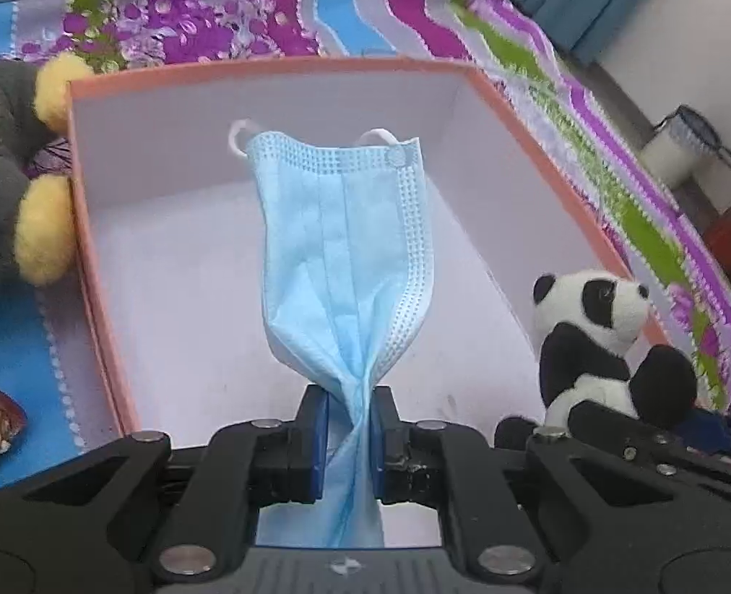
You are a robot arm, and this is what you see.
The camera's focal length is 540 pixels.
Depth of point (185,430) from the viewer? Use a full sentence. The distance from the camera to point (185,430) comes out to 29.8 centimetres.
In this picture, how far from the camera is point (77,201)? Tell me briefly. Point (77,201) sits 22.7 centimetres from the camera.
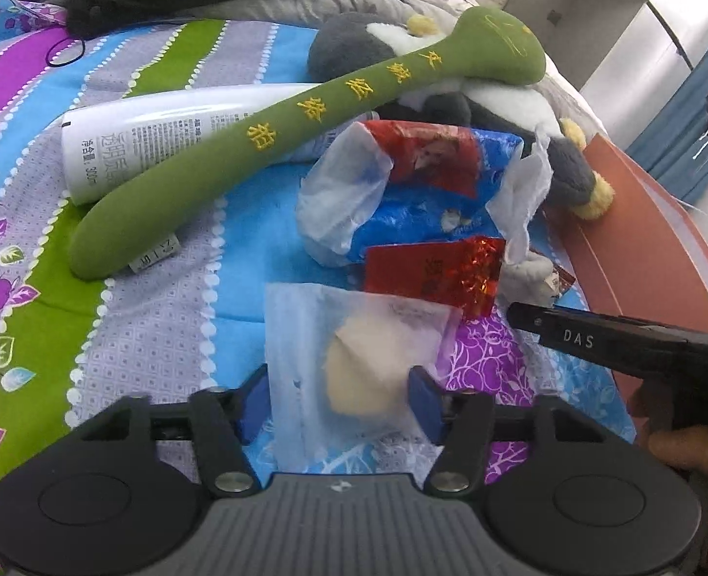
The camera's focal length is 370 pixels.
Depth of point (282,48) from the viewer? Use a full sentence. The distance from the camera to point (282,48) comes out to 33.8 centimetres.
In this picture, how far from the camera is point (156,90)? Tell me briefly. Point (156,90) sits 23.0 centimetres from the camera.
